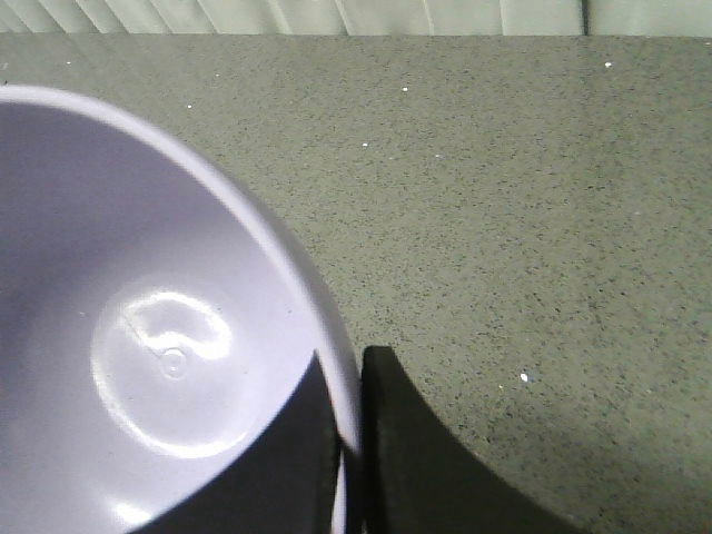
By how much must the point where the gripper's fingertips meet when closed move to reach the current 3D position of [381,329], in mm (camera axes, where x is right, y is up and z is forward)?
(22, -39, 365)

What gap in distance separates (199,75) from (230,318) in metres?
0.804

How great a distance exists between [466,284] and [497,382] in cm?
9.5

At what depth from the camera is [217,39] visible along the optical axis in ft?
3.023

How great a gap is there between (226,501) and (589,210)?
47.4 cm

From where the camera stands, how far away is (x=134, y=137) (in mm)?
121

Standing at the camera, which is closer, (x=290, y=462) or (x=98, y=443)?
(x=290, y=462)

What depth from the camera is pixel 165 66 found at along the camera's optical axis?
3.055 feet

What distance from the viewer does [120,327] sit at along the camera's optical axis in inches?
6.50

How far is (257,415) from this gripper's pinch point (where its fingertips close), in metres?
0.045

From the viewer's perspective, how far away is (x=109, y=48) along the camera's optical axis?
1.058 metres

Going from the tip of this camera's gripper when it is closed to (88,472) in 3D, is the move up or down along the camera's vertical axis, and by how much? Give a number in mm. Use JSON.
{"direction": "down", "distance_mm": 33}

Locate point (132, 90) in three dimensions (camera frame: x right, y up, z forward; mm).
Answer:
(-368, 266, 922)

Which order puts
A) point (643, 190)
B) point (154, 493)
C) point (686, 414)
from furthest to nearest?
point (643, 190)
point (686, 414)
point (154, 493)

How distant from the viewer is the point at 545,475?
36.9cm

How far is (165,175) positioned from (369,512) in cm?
8.8

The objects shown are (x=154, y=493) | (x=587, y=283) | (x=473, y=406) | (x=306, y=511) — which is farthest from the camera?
(x=587, y=283)

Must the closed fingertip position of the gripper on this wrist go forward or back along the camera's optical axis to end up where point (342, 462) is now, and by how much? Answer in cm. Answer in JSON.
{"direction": "back", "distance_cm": 2.6}

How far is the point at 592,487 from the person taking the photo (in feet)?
1.167

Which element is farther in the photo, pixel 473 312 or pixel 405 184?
pixel 405 184

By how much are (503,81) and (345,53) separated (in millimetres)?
244

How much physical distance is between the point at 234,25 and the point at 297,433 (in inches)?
36.52

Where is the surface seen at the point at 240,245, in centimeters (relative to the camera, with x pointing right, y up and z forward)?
(-2.9, 0.2, 14.2)

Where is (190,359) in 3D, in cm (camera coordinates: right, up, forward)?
(-4.8, -3.2, 16.1)

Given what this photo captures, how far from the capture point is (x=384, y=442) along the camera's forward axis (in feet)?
0.267

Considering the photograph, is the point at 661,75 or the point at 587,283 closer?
the point at 587,283

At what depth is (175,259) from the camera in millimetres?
154
